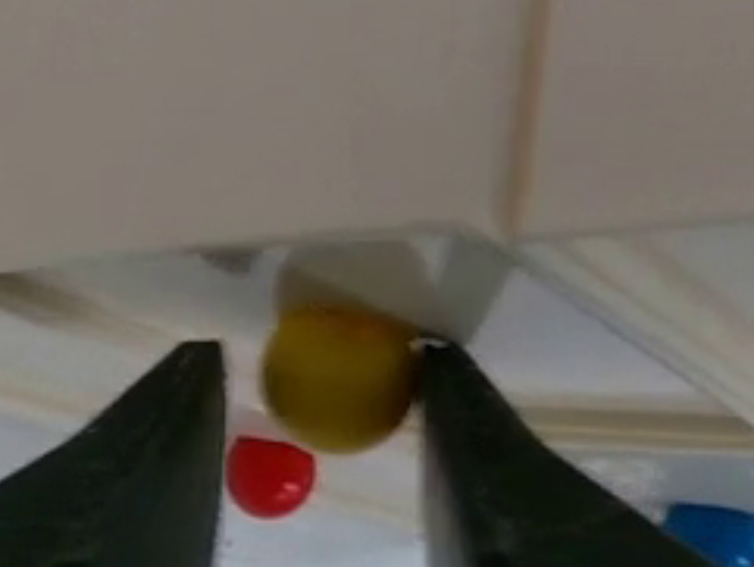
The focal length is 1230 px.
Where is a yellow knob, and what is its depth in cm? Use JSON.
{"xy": [339, 364], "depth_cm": 14.0}
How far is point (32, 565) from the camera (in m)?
0.080
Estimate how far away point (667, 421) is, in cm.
16.7
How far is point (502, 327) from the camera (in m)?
0.135
